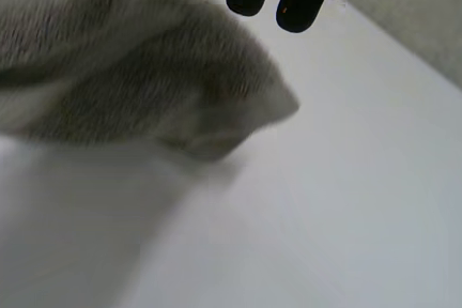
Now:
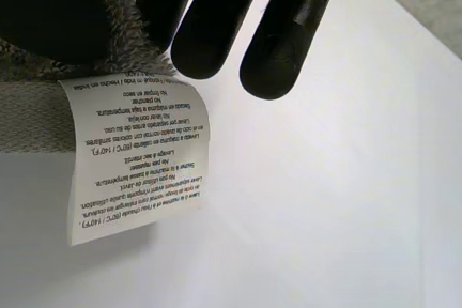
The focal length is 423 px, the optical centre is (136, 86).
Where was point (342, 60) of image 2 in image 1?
[441, 181]
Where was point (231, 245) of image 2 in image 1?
out of view
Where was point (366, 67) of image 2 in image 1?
out of view
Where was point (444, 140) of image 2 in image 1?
out of view
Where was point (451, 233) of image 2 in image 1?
out of view
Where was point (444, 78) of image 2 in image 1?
out of view
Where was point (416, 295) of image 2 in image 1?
out of view
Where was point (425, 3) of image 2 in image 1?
out of view
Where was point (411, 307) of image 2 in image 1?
out of view
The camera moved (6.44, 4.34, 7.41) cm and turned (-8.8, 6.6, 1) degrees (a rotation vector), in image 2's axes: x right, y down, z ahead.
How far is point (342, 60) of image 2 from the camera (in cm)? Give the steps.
Same point in image 1: (441, 181)
Lens distortion: too large to triangulate
Estimated depth ~ 35.5 cm
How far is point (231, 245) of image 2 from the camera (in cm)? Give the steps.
Same point in image 1: out of view, so can't triangulate
Estimated depth ~ 18.3 cm
